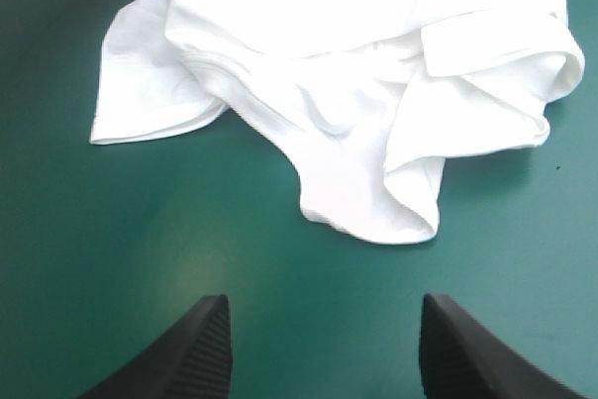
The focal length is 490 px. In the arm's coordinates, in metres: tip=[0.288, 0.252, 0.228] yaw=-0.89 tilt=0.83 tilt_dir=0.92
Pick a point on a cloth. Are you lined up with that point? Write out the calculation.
Cloth: at (372, 85)
Going straight down, the gripper lands at: (384, 384)
Gap right in the image: about 0.000 m
Gap up in the image: about 0.179 m
Image right, in the arm's axes = (cos(yaw), sin(yaw)) = (cos(-0.89), sin(-0.89)) = (0.629, -0.777)
Image up, in the arm's axes = (-sin(yaw), cos(yaw)) = (0.777, 0.629)
Move = gap right * image right + gap up * image up = 0.000 * (0.629, -0.777) + 0.179 * (0.777, 0.629) = (0.139, 0.113) m
New position = tip + move = (0.288, 0.252) + (0.139, 0.113) = (0.427, 0.365) m
Length of the move = sqrt(0.139^2 + 0.113^2) = 0.179 m
Lined up (within 0.02 m)? 0.179 >= 0.02, so no
